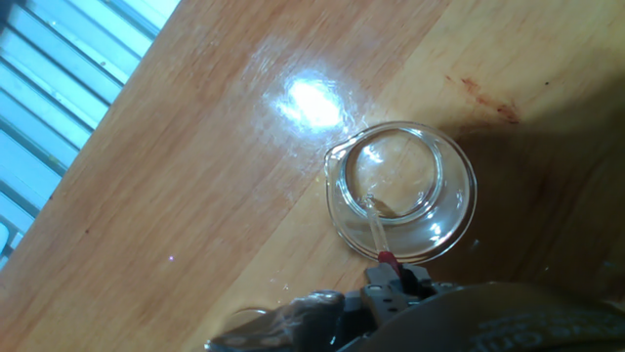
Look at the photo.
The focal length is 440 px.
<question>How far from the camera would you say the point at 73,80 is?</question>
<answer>approx. 14.2 in</answer>
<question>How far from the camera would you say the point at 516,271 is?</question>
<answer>approx. 13.4 in</answer>
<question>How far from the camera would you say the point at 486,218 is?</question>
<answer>approx. 13.3 in</answer>
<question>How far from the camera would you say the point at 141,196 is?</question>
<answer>approx. 14.2 in</answer>
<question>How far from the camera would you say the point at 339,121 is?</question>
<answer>approx. 13.3 in</answer>
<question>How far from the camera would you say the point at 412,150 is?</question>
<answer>approx. 13.0 in</answer>
